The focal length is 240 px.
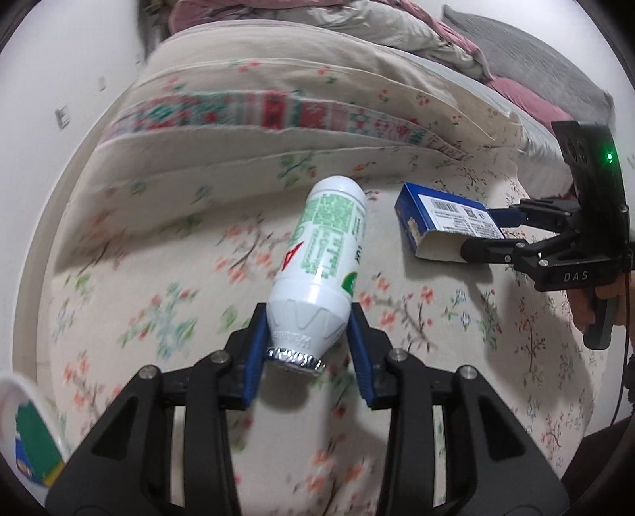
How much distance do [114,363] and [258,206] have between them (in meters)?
0.145

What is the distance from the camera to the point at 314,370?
91 mm

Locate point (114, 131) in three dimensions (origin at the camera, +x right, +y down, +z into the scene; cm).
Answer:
(-12.1, -7.4, 10.4)

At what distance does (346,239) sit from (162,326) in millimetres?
112

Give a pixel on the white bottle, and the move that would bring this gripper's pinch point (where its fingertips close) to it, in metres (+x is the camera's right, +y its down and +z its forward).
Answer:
(324, 254), offset (0.008, -0.033, -0.020)

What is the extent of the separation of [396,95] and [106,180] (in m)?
0.219

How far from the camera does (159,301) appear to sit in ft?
0.409

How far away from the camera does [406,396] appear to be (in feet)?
0.187

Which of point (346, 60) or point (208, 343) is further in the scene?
point (346, 60)

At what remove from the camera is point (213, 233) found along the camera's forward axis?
6.15 inches

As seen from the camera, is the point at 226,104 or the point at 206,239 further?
the point at 206,239

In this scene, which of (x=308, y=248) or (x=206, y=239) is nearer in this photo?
(x=308, y=248)

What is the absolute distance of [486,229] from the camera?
15.7 centimetres

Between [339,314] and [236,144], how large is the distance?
0.358 ft

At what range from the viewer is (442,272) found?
16.1 centimetres

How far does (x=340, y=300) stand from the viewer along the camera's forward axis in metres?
0.102

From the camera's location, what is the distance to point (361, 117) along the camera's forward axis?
15.9 cm

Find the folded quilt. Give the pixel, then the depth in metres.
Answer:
(278, 95), 0.126 metres

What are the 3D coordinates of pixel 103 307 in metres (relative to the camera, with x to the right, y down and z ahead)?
(-0.130, 0.037, 0.113)

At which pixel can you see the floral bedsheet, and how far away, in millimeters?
[159, 278], 133 millimeters
